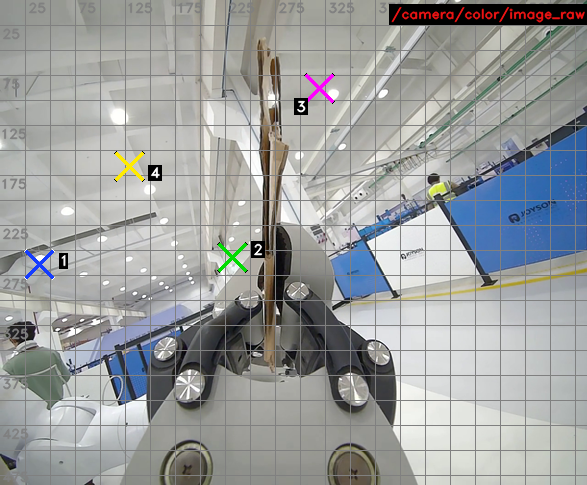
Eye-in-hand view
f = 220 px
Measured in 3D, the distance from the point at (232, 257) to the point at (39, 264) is 4.36 m.
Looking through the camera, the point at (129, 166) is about 4.23 m away.
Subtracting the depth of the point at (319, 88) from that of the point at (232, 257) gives 2.48 m.
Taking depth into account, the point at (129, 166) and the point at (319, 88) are 3.94 m apart.
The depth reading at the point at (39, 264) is 4.93 m.
